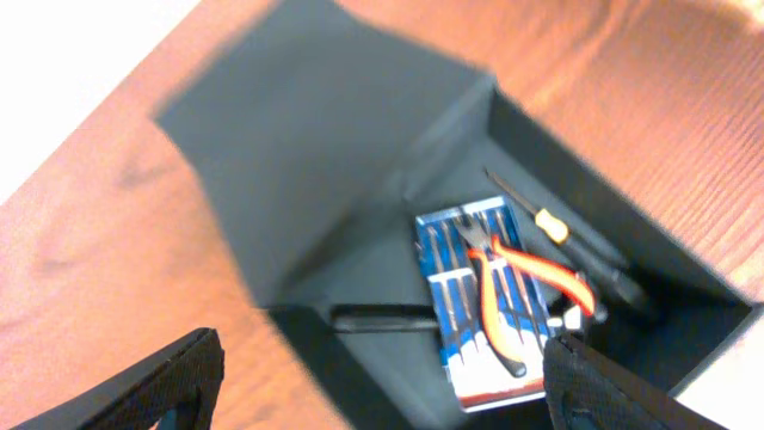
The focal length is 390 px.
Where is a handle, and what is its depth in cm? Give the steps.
Pixel: (507, 356)
Opposite edges: (470, 249), (514, 376)
Apparent size = √((514 − 470)² + (376 − 249)²) = 134 px
True size ≈ 8.6 cm
Distance from the camera = focal length × true size / apparent size = 390 × 8.6 / 134 = 25.0 cm
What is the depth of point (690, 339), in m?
0.210
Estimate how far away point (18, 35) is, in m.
0.314
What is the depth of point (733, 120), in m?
0.283
